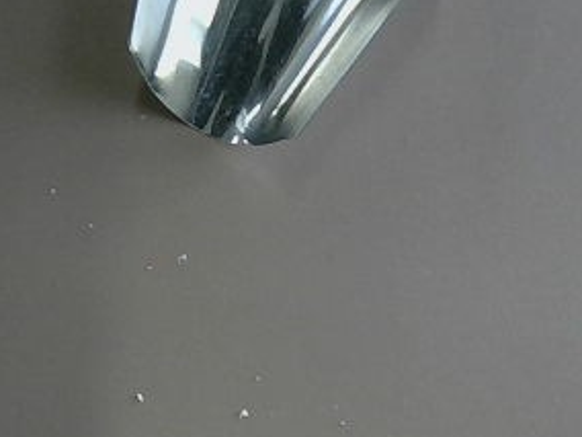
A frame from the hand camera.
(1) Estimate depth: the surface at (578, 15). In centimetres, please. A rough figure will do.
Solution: Roughly 36 centimetres
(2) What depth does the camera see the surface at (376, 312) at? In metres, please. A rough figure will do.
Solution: Roughly 0.36 metres
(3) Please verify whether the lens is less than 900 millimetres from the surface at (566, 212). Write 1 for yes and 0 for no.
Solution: 1
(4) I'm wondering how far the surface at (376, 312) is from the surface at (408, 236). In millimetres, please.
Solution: Roughly 31 millimetres
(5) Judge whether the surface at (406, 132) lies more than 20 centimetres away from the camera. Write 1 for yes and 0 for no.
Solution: 1
